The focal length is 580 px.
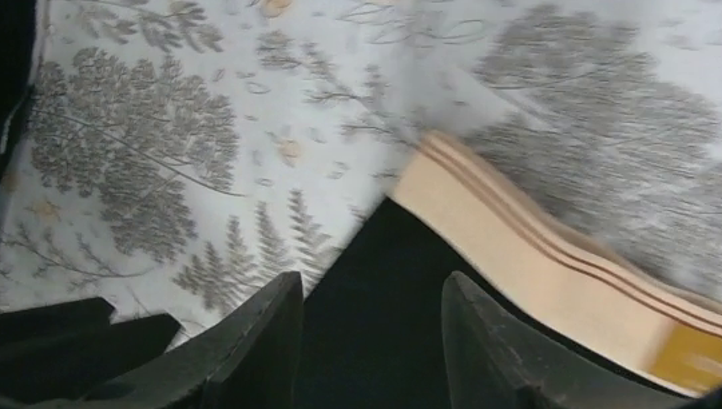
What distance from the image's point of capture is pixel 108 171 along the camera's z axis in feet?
1.00

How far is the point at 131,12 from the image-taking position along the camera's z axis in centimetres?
28.3

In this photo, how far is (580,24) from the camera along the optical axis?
0.21 meters

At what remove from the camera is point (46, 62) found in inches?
12.08

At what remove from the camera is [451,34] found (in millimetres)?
232

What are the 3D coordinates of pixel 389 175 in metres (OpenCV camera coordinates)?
(0.013, -0.012, 0.252)

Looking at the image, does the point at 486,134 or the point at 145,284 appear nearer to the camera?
the point at 486,134

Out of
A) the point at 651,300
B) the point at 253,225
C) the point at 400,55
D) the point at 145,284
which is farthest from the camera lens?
the point at 145,284

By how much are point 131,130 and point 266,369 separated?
22.9 cm

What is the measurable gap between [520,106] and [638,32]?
0.05m

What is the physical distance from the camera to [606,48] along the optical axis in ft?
0.70

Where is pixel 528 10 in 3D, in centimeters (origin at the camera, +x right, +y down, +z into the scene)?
(6.4, -7.4, 22.0)

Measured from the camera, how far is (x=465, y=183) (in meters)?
0.24

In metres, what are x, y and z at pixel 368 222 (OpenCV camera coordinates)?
(0.003, 0.008, 0.258)

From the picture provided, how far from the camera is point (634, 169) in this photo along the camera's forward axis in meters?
0.22

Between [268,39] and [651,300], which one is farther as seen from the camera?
[268,39]

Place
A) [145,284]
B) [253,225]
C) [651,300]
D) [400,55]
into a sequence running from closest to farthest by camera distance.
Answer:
[651,300] < [400,55] < [253,225] < [145,284]

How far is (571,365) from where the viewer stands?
8.6cm

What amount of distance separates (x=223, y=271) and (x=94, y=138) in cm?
9.9

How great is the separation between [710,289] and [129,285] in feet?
0.91

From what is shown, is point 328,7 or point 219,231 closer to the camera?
point 328,7

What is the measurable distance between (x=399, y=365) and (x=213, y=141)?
0.450ft

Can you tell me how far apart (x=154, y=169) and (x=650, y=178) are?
0.748ft
